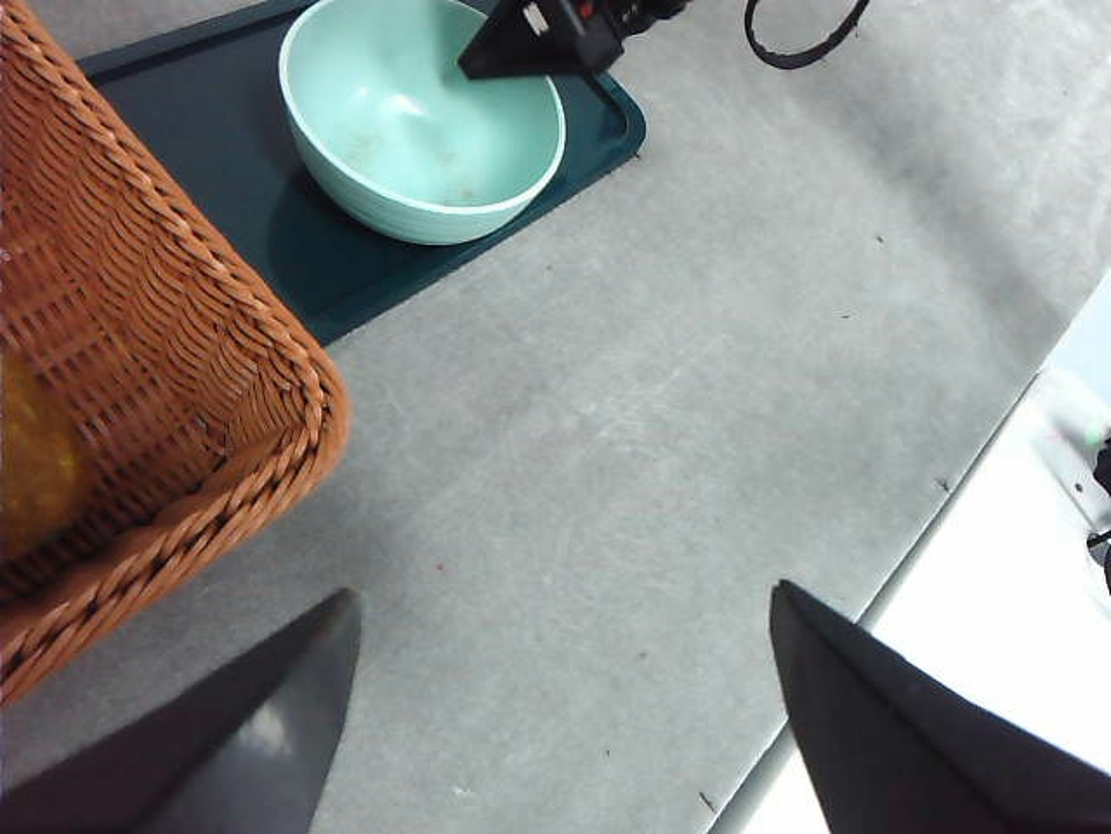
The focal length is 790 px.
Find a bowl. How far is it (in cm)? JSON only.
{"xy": [434, 155], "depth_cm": 39.1}
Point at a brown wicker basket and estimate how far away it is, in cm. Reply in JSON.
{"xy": [205, 403], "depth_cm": 29.2}
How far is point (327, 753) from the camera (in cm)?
10.9
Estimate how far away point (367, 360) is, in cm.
34.1
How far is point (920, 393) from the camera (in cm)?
45.3
